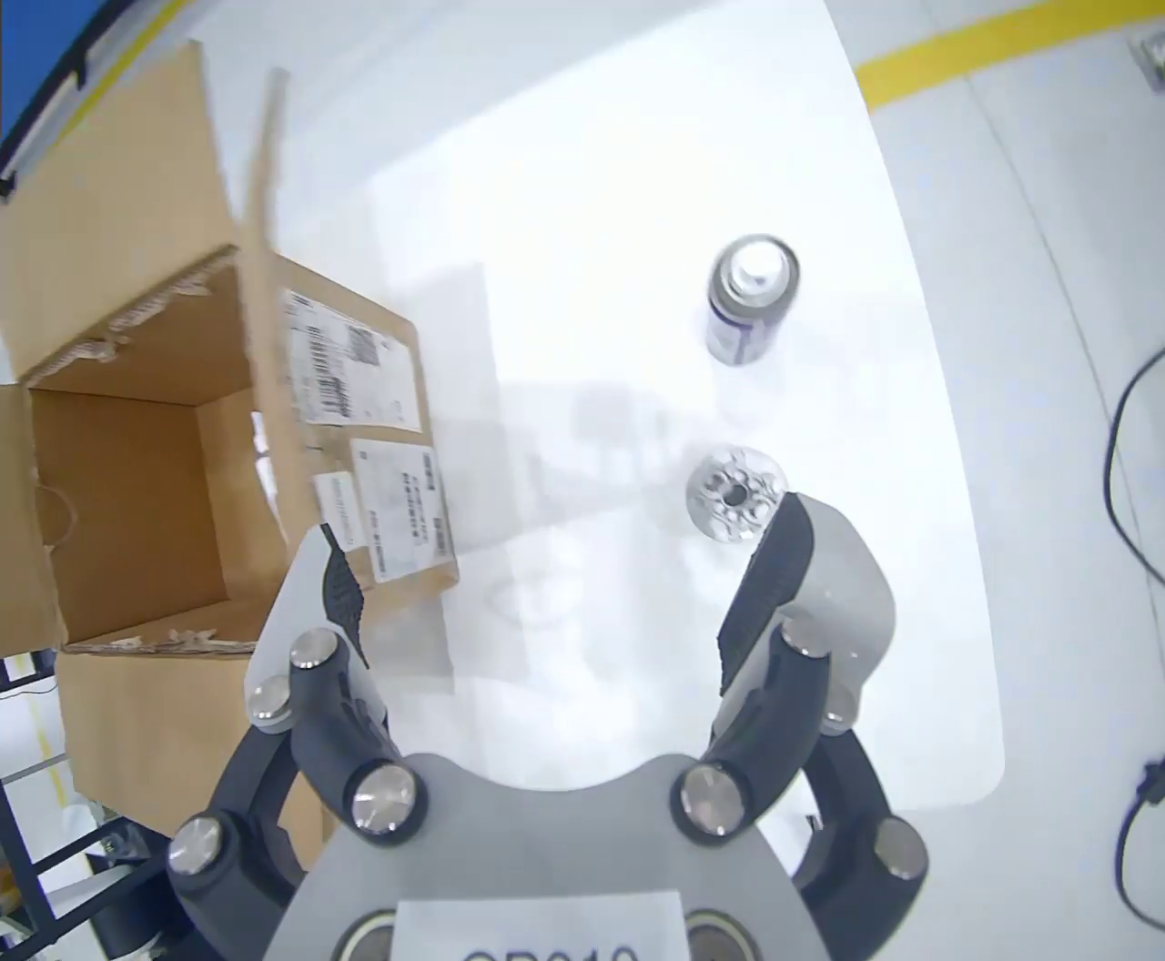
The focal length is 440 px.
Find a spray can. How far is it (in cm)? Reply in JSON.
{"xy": [754, 278], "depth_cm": 20.8}
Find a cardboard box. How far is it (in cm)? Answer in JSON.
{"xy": [151, 321], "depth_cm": 28.6}
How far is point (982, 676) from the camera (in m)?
0.268
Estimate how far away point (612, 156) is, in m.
0.329
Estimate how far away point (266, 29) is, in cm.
122.4
